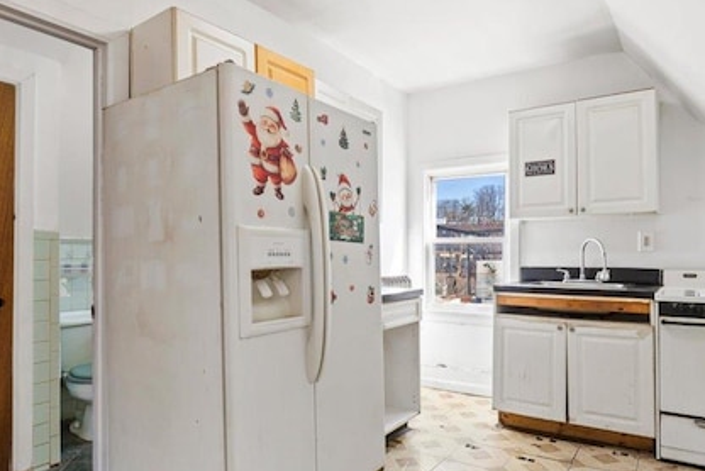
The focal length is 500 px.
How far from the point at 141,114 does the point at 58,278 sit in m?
1.44

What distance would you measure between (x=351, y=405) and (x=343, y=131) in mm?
1186

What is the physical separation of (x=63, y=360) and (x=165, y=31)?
7.93ft

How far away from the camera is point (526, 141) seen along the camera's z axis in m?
3.55

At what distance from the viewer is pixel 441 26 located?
3199mm

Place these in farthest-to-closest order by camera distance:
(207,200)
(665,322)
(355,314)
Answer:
(665,322), (355,314), (207,200)

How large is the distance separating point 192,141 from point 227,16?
4.40ft

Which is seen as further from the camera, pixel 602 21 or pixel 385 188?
pixel 385 188

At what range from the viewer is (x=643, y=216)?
11.1ft

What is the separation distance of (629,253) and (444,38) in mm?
1972

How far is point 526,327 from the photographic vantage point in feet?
10.3

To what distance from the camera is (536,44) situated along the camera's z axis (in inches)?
136

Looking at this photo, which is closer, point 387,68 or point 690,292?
point 690,292

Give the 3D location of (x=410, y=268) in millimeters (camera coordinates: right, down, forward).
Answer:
(528, 301, 4448)

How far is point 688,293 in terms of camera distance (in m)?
2.69

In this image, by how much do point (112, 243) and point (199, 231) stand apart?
56 cm

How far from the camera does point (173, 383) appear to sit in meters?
1.78

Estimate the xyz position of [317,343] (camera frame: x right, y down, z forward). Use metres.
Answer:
(-0.13, 0.41, 1.90)

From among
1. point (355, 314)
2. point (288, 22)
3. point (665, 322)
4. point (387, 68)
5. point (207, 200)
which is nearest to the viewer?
point (207, 200)

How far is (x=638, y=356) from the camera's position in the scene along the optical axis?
9.06 ft

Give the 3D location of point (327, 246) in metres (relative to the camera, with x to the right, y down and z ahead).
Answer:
(-0.09, 0.04, 1.92)

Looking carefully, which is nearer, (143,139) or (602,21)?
(143,139)

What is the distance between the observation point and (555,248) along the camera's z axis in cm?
375
